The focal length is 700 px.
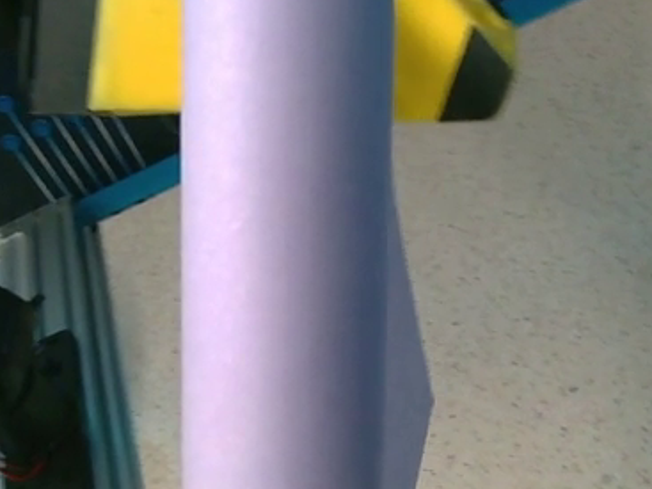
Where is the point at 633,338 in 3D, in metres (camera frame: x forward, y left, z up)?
(0.471, -0.201, -0.063)

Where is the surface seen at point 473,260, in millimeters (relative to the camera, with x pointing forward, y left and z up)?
(553, -113, -14)

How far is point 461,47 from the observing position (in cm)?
21.7

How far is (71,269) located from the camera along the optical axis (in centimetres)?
68.0

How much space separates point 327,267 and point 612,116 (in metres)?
0.631

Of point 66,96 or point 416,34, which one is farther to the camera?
point 416,34

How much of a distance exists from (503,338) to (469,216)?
0.127 metres

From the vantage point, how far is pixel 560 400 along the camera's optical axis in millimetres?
452

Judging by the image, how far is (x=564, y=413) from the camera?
1.460 feet

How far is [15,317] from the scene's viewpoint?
0.469 m

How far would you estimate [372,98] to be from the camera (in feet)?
0.175

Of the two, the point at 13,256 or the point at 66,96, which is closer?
the point at 66,96

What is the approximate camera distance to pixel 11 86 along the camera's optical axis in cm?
68.5

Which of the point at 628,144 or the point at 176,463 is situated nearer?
the point at 176,463

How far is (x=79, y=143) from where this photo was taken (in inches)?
29.35

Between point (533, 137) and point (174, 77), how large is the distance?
530mm

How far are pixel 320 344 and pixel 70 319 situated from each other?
63.1 centimetres

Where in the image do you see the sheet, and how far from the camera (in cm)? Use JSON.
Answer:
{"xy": [286, 329], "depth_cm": 4.8}
